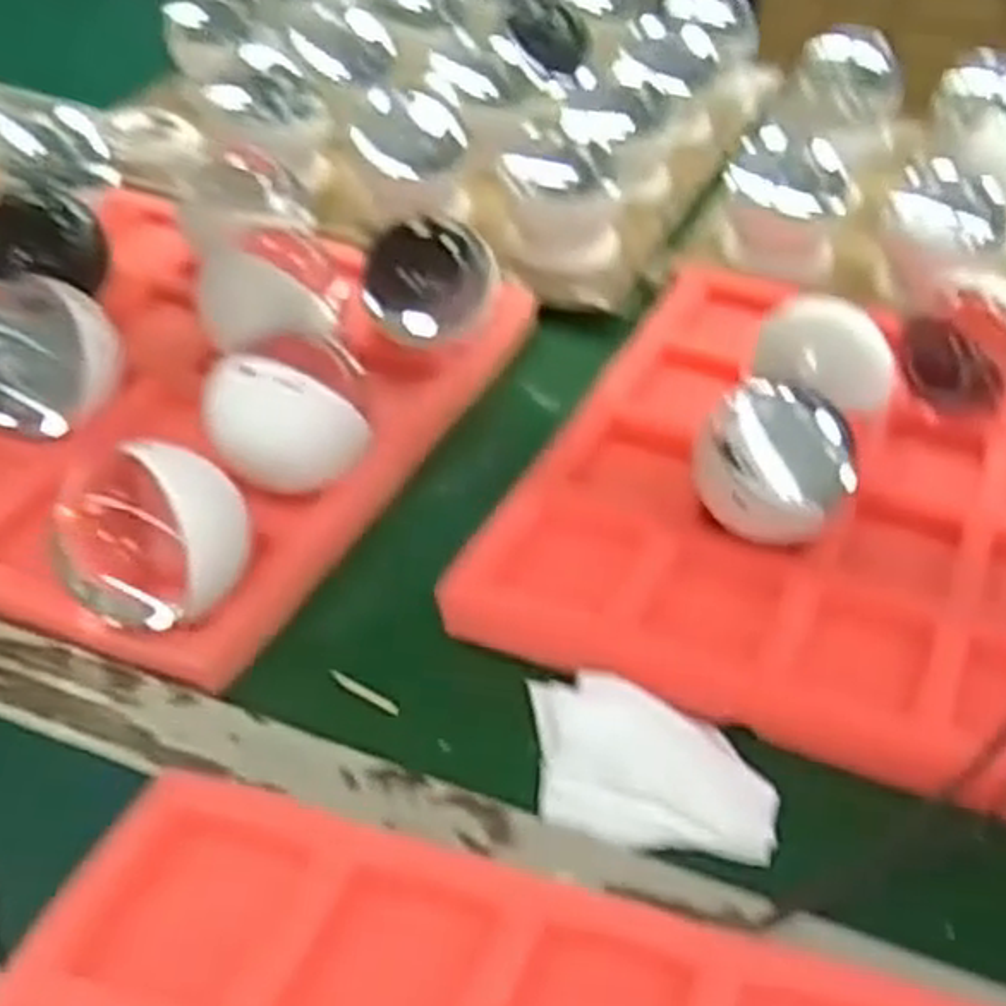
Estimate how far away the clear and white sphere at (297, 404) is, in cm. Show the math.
Opposite edges: (201, 414), (368, 414)
Real size ≈ 8.1 cm
Apparent size = 368 − 201 = 167 px
Focal length ≈ 1190 px
Depth = focal length × real size / apparent size = 1190 × 8.1 / 167 = 57.7 cm
